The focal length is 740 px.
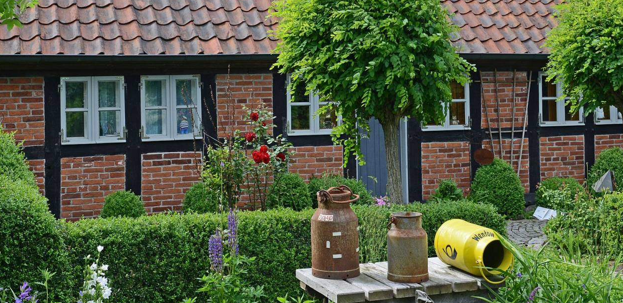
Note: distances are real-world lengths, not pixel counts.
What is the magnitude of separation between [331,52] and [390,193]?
1609mm

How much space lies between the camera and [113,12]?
942cm

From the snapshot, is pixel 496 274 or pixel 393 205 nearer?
pixel 496 274

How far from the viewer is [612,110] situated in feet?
40.8

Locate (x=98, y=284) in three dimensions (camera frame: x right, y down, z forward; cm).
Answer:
(-125, 78, 439)

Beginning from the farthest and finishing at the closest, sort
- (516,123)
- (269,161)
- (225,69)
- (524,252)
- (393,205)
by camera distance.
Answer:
(516,123) > (225,69) > (269,161) > (393,205) > (524,252)

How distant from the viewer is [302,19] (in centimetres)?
698

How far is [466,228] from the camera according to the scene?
449cm

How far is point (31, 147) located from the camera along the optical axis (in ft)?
29.4

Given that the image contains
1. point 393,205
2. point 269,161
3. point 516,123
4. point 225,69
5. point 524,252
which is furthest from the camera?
point 516,123

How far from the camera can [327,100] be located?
25.5 ft

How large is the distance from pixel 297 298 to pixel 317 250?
4.84 ft

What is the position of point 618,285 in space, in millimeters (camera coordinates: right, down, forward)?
(2001, 871, 4796)

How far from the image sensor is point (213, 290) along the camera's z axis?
15.6 feet

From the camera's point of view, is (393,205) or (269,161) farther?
(269,161)

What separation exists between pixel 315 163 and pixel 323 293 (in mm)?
6148

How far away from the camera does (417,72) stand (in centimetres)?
688

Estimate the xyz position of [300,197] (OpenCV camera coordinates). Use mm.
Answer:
(-130, 551, 8940)

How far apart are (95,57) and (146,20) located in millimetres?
976

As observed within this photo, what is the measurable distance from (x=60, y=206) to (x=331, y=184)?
3.33 meters

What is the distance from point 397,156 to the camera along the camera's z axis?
24.7ft

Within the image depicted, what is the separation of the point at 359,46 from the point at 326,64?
44 cm

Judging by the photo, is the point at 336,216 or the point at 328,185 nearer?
the point at 336,216
